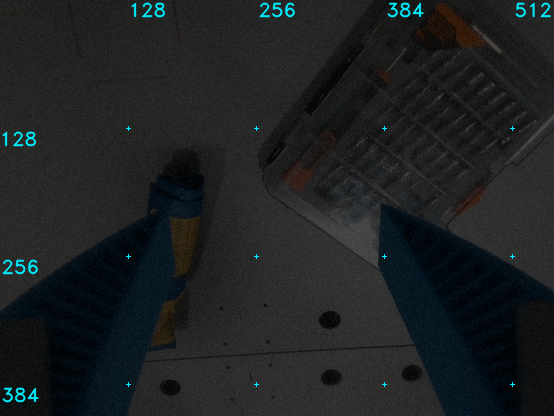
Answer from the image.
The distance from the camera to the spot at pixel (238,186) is 38.0 cm.
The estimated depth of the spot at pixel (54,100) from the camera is 35.0 cm.
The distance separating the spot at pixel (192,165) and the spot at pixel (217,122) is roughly 3.7 cm.
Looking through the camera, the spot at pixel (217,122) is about 35.9 cm away.
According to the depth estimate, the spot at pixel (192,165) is 37.3 cm from the camera.
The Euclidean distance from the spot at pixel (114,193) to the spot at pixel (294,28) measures 17.2 cm.
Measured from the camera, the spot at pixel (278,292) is 42.2 cm away.
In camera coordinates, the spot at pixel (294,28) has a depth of 33.3 cm.
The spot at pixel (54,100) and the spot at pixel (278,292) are 21.6 cm apart.
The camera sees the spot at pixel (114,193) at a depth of 38.1 cm.
